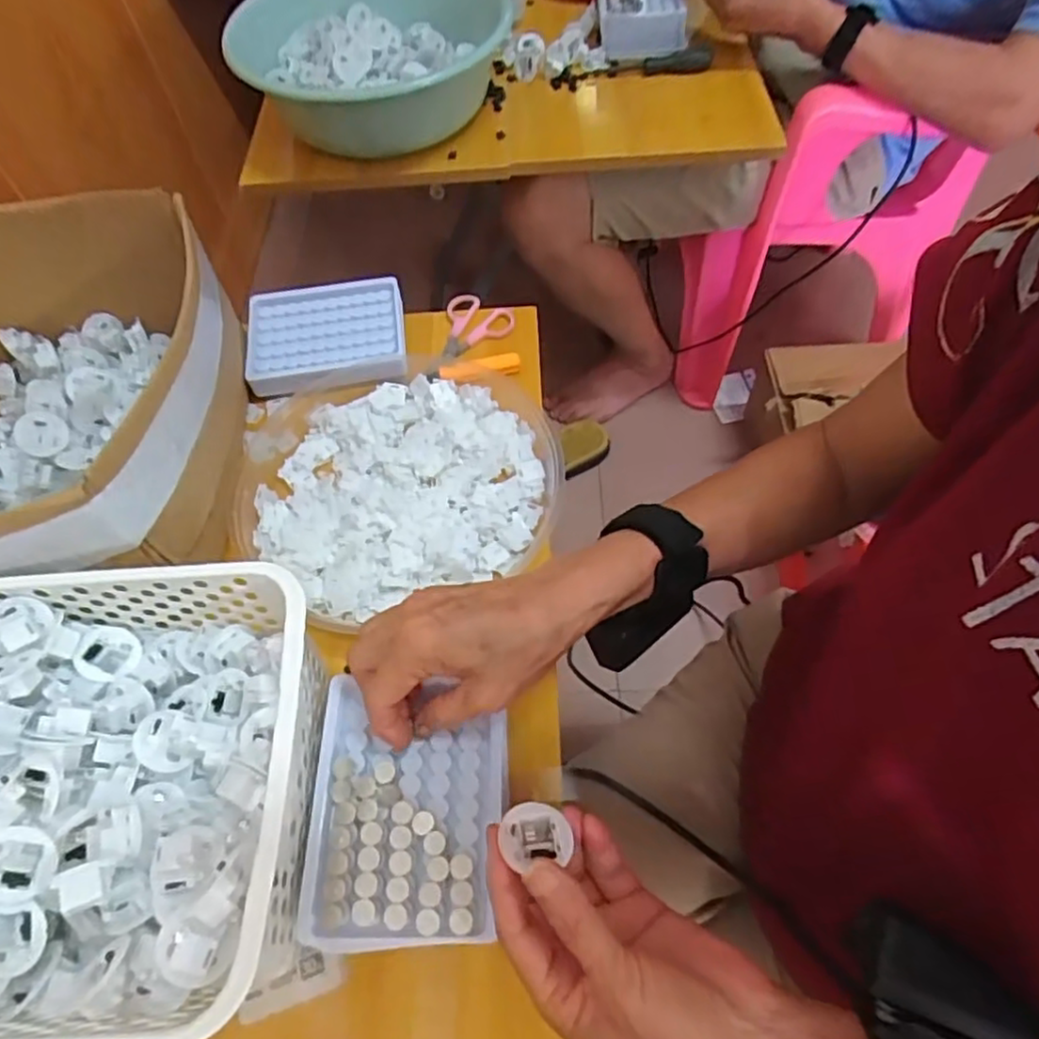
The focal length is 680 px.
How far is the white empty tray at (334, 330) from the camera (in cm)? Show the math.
Endpoints: (246, 348), (404, 327)
Actual span ≈ 13.8 cm
Span in the image = sqrt((404 - 246)^2 + (348 - 327)^2) = 159 px
Distance from the camera = focal length * actual span / span in the image = 680 * 13.8 / 159 = 59.0 cm
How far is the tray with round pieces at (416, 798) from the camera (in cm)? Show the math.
Endpoints: (344, 673), (344, 953)
Actual span ≈ 14.5 cm
Span in the image = 953 - 673 = 280 px
Distance from the camera = focal length * actual span / span in the image = 680 * 14.5 / 280 = 35.2 cm
